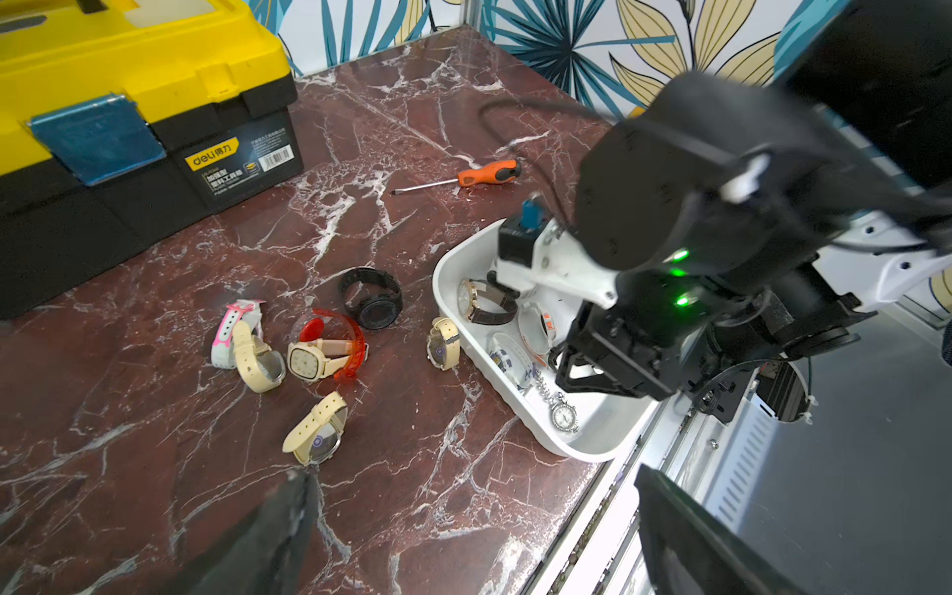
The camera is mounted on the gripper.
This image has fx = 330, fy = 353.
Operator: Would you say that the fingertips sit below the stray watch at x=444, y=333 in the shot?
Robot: Yes.
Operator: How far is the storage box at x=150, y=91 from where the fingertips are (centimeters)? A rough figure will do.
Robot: About 40 cm from the storage box at x=150, y=91.
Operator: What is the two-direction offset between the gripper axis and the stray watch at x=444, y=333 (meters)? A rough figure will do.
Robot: The in-plane displacement from the gripper axis to the stray watch at x=444, y=333 amounts to 0.03 m left and 0.08 m down.
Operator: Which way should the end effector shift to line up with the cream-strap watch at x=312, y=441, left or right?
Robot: Left, no doubt.
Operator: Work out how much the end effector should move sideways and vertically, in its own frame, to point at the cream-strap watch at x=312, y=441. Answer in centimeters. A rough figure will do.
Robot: You'd move 14 cm left and 14 cm down.
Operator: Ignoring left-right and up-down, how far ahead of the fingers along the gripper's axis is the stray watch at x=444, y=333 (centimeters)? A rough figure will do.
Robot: Approximately 19 cm.
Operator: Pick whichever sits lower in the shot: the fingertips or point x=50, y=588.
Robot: Point x=50, y=588 is lower in the shot.
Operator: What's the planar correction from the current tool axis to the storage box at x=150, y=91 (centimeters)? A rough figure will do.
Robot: It's 28 cm left and 11 cm up in the gripper's frame.
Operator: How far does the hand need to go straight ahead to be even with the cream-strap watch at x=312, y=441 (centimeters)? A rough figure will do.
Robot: About 14 cm.
